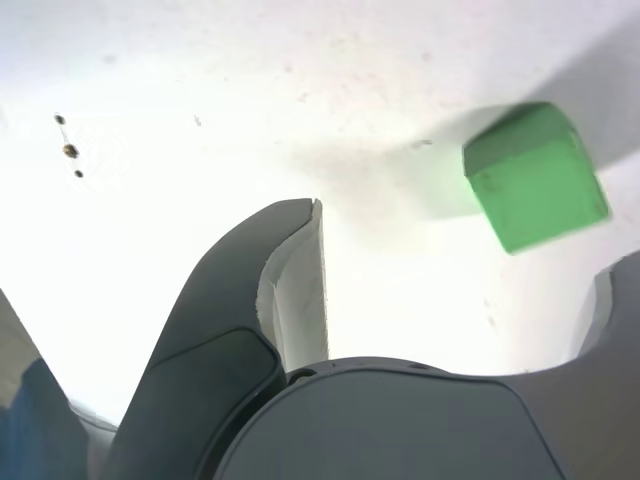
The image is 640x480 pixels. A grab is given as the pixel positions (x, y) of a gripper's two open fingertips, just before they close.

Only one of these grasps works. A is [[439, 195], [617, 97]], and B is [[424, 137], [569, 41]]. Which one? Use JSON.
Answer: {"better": "A", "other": "slips"}

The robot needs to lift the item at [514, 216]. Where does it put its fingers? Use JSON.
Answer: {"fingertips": [[459, 200], [608, 133]]}

